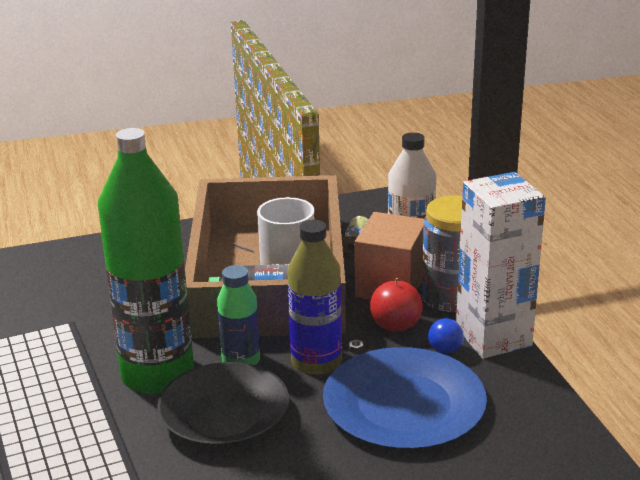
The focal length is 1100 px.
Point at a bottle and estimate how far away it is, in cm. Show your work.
Pixel: (238, 317)
Endpoints: (234, 265), (241, 362)
Size in pixels = √((241 − 234)² + (362 − 265)²) = 97 px
Physical size ≈ 12.0 cm
Depth = focal length × physical size ÷ size in pixels = 1100 × 12.0 ÷ 97 = 136.1 cm
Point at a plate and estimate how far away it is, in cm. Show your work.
Pixel: (223, 402)
Endpoints: (157, 407), (288, 398)
Size in pixels = √((288 − 157)² + (407 − 398)²) = 131 px
Physical size ≈ 14.6 cm
Depth = focal length × physical size ÷ size in pixels = 1100 × 14.6 ÷ 131 = 122.6 cm
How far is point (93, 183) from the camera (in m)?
3.654
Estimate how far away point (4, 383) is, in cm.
127.9
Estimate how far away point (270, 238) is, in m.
1.455
